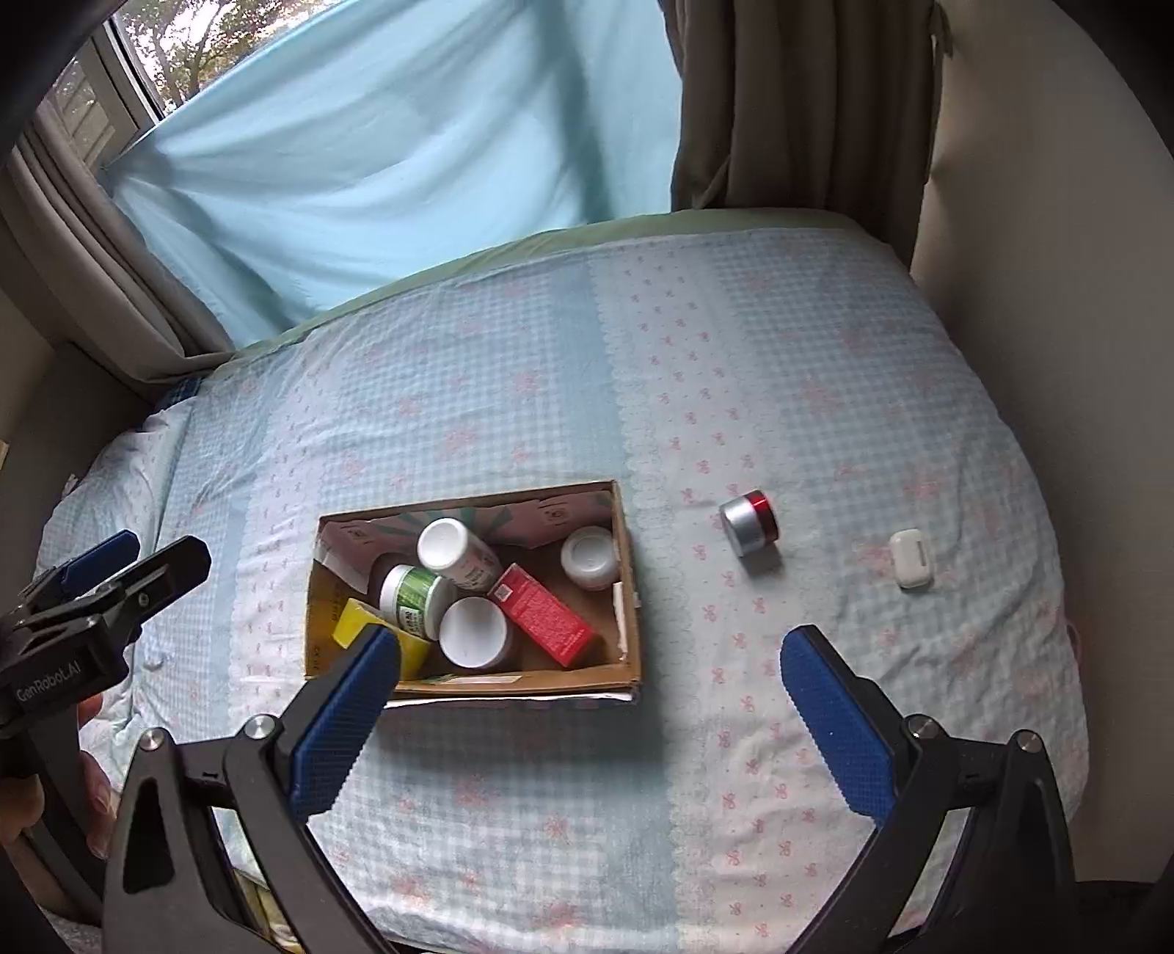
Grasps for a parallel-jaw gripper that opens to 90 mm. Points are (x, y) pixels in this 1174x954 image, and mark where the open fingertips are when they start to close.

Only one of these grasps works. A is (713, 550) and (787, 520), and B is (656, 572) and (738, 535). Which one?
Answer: A

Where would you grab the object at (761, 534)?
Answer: [[706, 544], [784, 509]]

